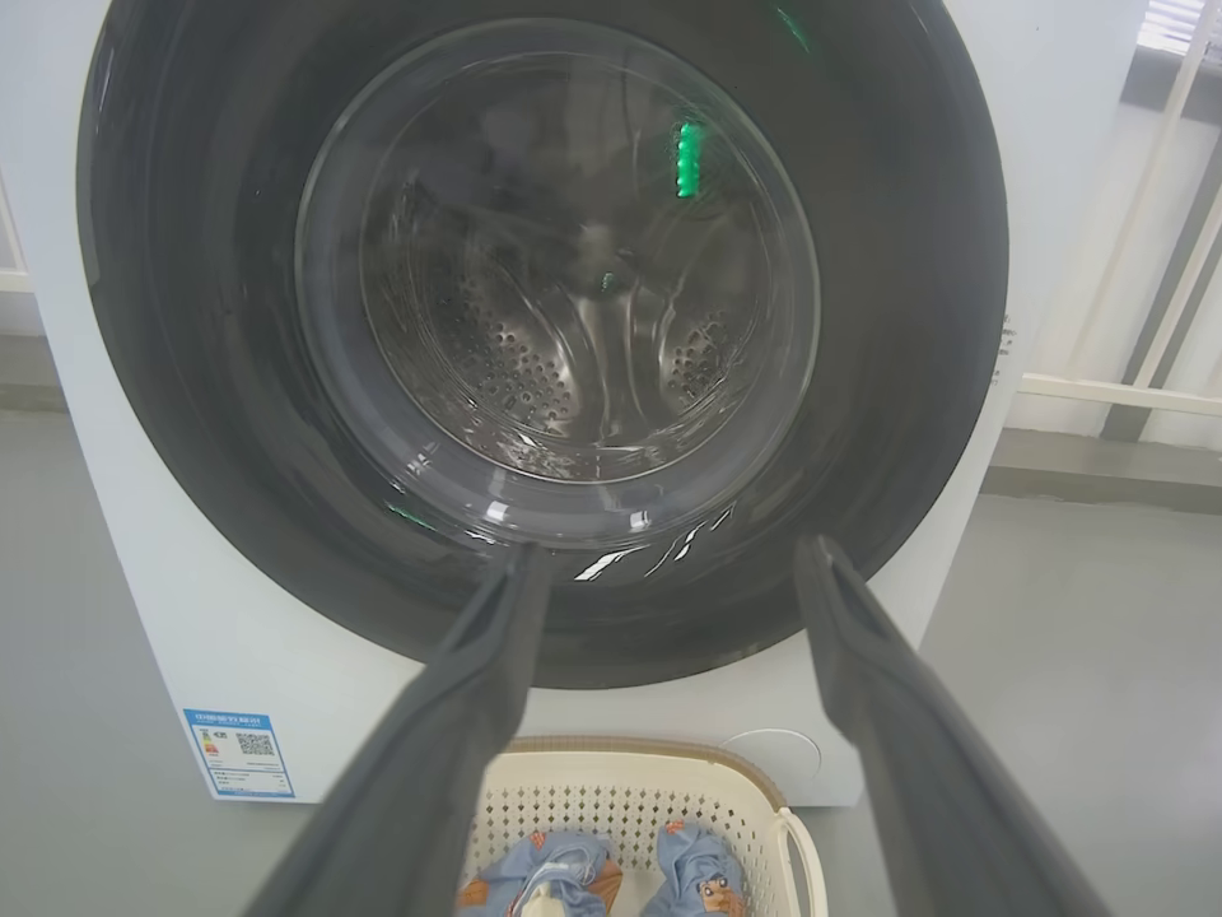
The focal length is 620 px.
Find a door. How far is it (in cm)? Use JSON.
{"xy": [894, 320], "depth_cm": 34.4}
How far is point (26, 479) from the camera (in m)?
0.95
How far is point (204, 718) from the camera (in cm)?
48.3
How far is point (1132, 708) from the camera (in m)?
0.83
